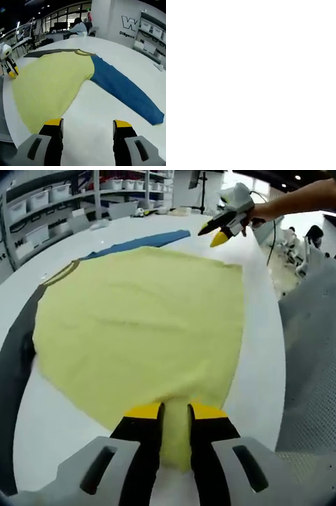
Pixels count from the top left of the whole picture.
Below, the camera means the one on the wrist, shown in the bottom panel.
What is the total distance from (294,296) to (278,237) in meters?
4.936

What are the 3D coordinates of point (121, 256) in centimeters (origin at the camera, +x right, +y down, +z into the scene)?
(-11.5, -19.9, 31.3)

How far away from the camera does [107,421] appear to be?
111 millimetres

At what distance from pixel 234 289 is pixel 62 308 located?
300 mm

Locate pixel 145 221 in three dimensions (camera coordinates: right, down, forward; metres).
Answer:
(-0.153, -0.787, 0.765)

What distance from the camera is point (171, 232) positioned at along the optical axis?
1.615 feet

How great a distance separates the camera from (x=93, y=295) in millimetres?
217

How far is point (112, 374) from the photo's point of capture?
13.9 cm

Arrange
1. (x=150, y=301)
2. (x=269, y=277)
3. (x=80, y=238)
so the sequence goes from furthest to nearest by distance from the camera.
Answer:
(x=80, y=238)
(x=269, y=277)
(x=150, y=301)

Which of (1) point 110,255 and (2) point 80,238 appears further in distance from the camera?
(2) point 80,238

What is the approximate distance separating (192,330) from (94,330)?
123 millimetres

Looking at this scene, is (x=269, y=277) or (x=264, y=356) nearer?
(x=264, y=356)

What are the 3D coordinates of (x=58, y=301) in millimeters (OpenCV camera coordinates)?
(-198, -66, 209)

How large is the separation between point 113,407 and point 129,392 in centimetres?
2.1

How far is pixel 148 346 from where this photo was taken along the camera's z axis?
16.1cm

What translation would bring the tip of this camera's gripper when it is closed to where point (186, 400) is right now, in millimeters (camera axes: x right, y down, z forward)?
(16, 6, 1)

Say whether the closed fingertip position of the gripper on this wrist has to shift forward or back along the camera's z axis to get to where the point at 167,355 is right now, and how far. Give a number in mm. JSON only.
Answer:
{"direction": "forward", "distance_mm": 30}

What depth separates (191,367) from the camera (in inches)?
5.77

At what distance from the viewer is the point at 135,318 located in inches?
7.32

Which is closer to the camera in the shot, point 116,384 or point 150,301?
point 116,384

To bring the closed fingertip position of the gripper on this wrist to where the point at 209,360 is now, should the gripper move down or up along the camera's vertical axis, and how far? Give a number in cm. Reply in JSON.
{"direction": "up", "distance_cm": 2.7}

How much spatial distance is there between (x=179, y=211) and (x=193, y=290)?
5.213 feet

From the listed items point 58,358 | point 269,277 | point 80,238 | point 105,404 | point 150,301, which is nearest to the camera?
point 105,404

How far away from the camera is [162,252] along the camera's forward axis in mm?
323

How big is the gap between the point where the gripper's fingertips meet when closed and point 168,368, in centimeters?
2.9

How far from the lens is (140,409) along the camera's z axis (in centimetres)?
9.9

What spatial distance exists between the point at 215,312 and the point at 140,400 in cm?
14.9
